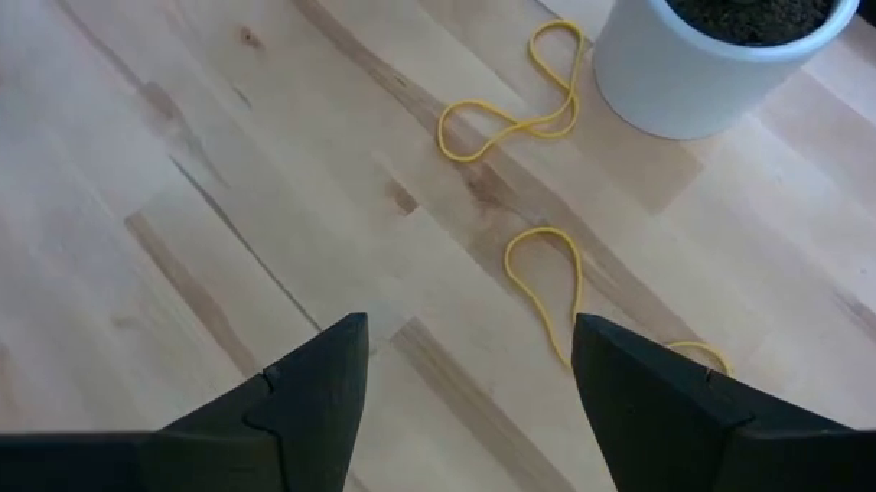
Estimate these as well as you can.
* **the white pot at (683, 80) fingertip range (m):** 0.186
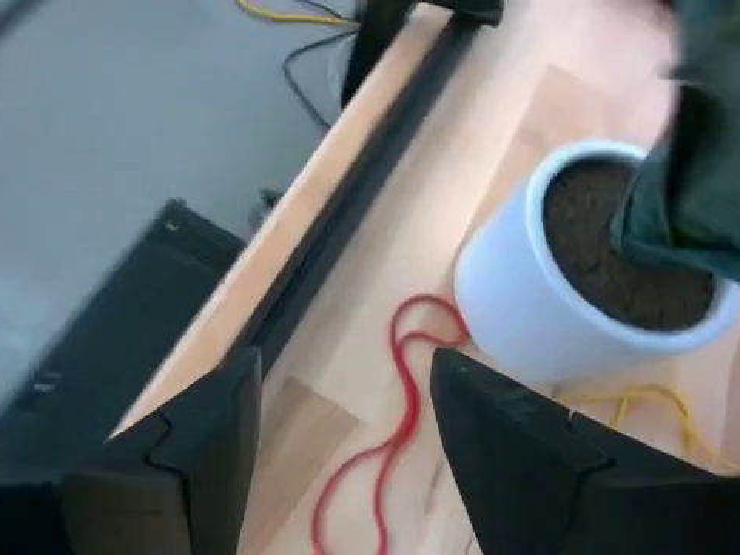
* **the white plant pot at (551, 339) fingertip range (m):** 0.143
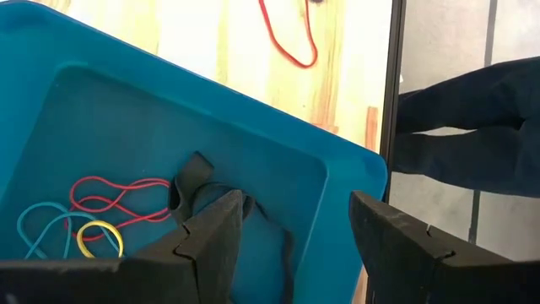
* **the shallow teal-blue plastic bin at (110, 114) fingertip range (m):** 0.159
